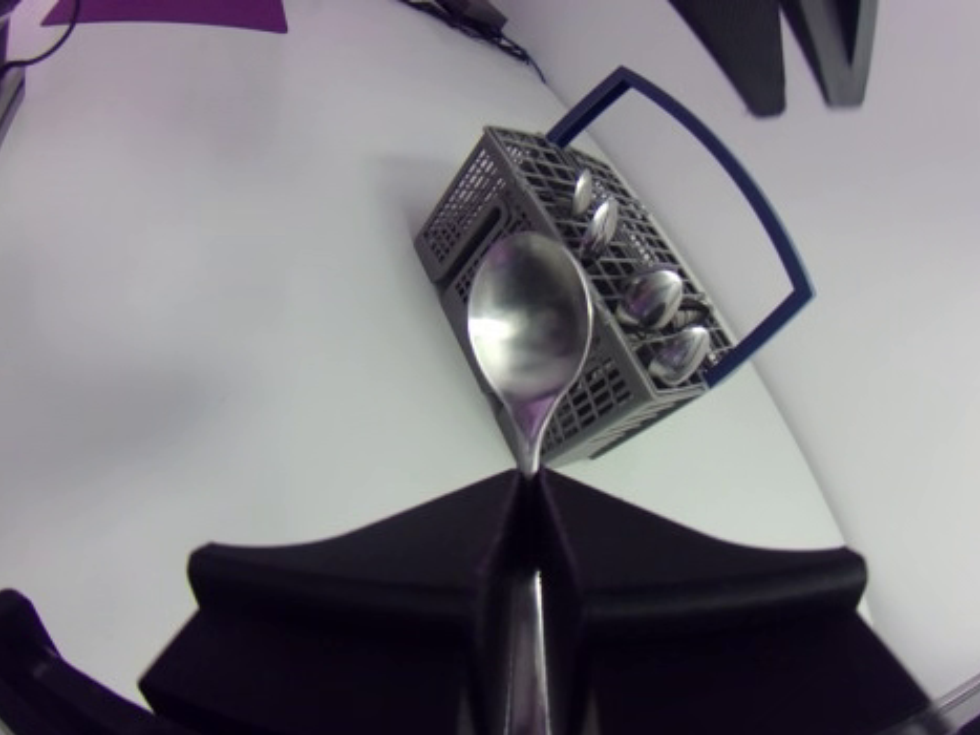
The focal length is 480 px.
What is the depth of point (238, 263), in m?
0.26
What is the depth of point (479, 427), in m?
0.32
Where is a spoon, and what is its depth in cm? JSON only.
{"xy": [527, 316], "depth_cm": 11.0}
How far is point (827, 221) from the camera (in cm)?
59.8
